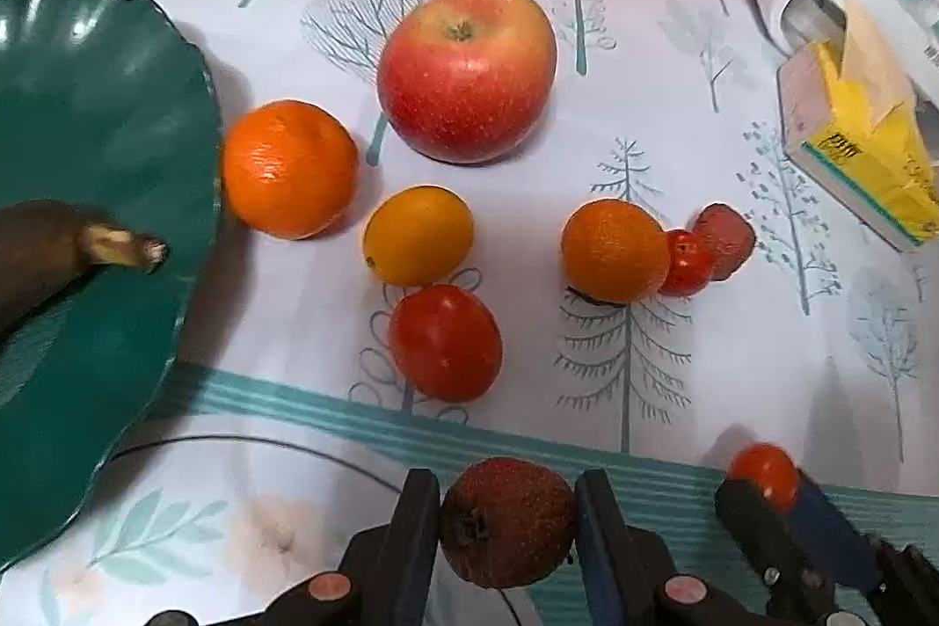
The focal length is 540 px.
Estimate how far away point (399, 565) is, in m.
0.086
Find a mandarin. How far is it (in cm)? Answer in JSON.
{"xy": [289, 167], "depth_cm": 14.0}
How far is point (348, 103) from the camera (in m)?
0.194
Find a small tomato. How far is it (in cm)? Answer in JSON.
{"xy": [687, 263], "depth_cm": 19.9}
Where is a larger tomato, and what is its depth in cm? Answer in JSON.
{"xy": [446, 341], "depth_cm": 15.3}
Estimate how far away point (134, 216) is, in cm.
14.4
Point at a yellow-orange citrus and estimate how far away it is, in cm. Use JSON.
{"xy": [418, 234], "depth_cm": 16.0}
